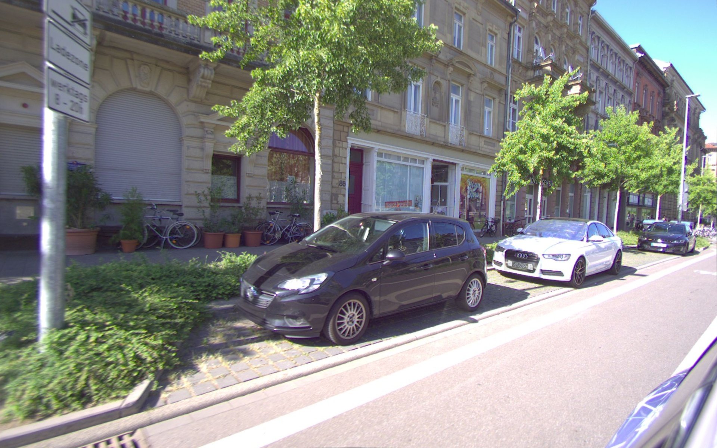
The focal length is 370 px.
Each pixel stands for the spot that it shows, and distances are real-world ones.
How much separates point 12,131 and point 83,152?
134 cm

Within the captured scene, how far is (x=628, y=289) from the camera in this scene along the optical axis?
26.0 ft

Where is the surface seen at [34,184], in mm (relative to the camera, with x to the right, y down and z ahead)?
(-6699, -719, 7771)

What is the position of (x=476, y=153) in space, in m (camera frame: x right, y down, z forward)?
(6.32, -3.28, 19.08)

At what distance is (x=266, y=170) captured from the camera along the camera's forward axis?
41.5 feet

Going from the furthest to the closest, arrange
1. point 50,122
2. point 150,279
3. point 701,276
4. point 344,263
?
point 701,276 > point 50,122 > point 150,279 > point 344,263

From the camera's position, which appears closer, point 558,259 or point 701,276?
point 558,259

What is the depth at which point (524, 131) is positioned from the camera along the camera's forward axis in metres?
13.5

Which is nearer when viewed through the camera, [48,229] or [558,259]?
[558,259]

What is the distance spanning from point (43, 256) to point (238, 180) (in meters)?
5.18

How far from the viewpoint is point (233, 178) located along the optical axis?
1156 cm

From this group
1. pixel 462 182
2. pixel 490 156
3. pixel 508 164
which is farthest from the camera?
pixel 490 156

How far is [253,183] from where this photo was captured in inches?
450

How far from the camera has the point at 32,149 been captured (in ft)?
27.6

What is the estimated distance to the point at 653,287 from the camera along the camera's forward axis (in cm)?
824

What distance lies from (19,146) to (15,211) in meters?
1.39

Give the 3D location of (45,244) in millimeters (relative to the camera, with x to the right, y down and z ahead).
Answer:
(-6964, 540, 8370)

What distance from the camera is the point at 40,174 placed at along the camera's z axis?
7.54 metres

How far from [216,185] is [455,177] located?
1209cm

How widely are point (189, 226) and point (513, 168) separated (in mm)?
10857

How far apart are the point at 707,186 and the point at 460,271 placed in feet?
159

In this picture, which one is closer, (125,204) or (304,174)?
(125,204)

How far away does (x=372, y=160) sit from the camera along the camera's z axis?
14743 mm
